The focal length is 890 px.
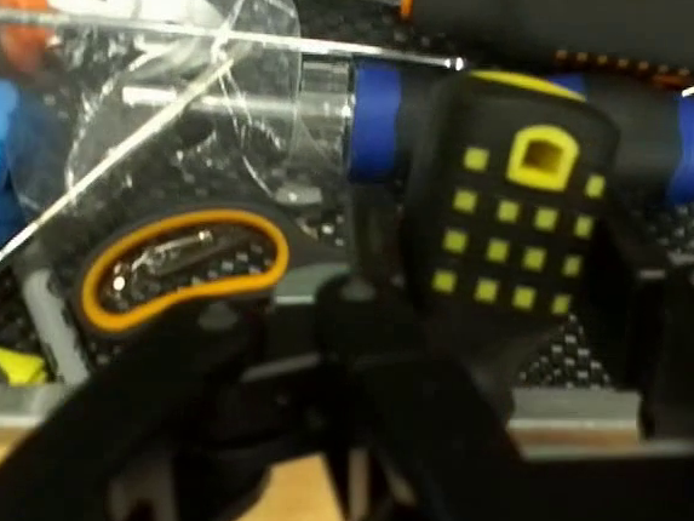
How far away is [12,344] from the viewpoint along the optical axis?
28.6 cm

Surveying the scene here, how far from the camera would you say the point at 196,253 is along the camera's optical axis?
10.83 inches

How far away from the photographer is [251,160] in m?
0.28

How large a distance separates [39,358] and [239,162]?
0.09m

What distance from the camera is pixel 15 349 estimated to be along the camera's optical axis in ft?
0.94

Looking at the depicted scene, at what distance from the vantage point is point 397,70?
27.8 centimetres

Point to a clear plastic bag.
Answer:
(112, 72)

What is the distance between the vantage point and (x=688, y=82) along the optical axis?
0.29 meters

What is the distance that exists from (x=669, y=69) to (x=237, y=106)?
0.14 meters

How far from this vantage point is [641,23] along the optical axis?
0.904ft

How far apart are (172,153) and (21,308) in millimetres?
69

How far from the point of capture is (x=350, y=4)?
0.29 metres

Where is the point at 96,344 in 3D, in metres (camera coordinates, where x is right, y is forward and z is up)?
(-0.078, 0.279, -0.026)

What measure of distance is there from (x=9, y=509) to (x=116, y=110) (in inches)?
8.10

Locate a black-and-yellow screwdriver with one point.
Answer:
(509, 205)

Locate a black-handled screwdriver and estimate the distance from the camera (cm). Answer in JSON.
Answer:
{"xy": [585, 18], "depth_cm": 27.5}

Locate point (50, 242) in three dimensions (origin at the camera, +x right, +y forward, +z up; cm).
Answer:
(-9.3, 27.9, 0.6)
